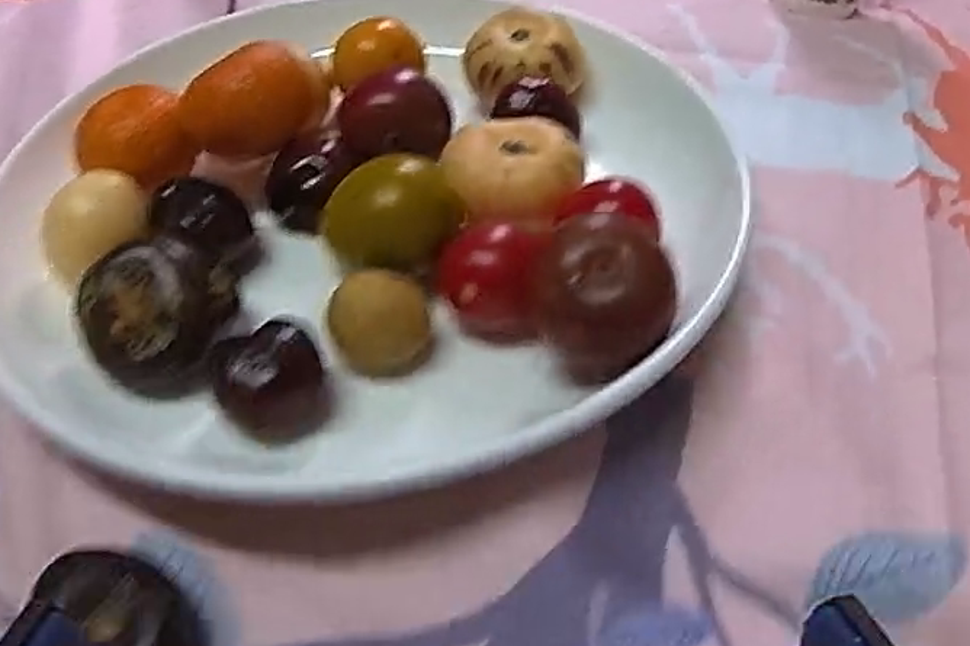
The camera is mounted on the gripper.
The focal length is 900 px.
Q1. Looking from the camera, should the label 'the dark red tomato @ (487, 266) is on the right of the dark wrinkled fruit @ (269, 376)' be rejected?
A1. no

Q2. If you scanned the image starting at its right edge, which would you reach last, the dark wrinkled fruit @ (269, 376) or the dark red tomato @ (487, 266)?
A2. the dark wrinkled fruit

